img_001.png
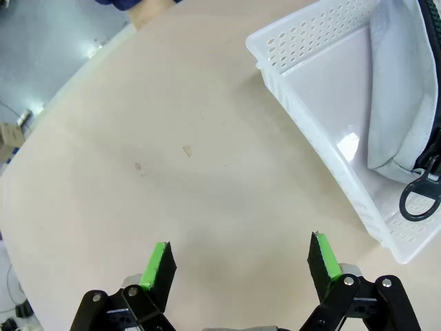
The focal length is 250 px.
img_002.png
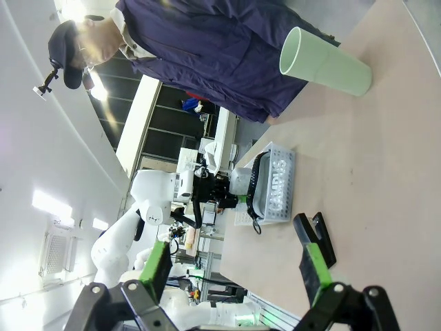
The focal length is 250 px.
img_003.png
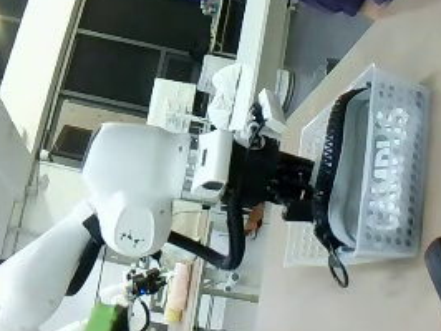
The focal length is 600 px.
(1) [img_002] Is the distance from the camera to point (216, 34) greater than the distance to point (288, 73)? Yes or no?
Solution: yes
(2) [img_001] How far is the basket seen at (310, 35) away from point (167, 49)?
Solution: Best guess: 17.0 cm.
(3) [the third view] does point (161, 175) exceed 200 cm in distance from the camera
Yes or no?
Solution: no
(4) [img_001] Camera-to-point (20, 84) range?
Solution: It's about 110.0 cm away.
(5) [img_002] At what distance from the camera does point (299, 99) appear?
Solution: Looks like 68.5 cm.
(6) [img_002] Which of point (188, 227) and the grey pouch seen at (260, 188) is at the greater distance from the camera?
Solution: It's point (188, 227).
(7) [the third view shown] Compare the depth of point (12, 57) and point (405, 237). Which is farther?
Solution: Point (12, 57), I'd say.
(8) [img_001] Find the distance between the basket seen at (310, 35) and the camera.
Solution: Approximately 21.0 cm.
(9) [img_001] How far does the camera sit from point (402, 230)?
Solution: It's roughly 16.8 cm from the lens.
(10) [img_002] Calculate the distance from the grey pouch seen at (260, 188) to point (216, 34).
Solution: Approximately 44.1 cm.
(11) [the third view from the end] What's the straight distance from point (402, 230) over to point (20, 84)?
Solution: approx 174.2 cm
